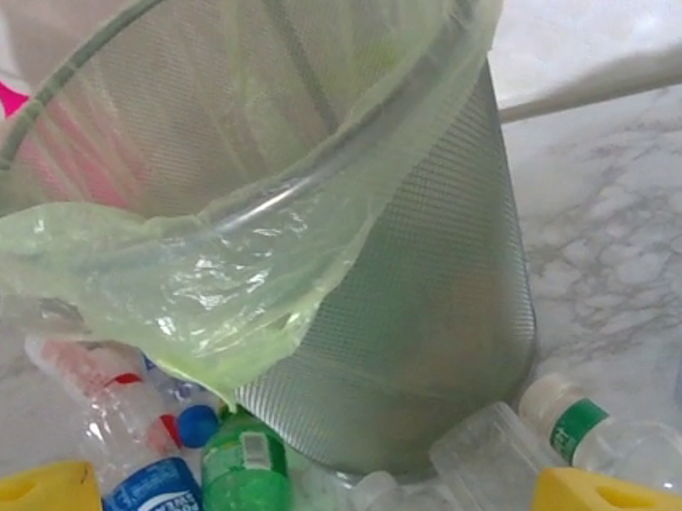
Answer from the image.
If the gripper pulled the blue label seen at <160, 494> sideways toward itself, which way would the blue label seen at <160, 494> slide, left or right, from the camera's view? right
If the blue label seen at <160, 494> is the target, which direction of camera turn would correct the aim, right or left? left
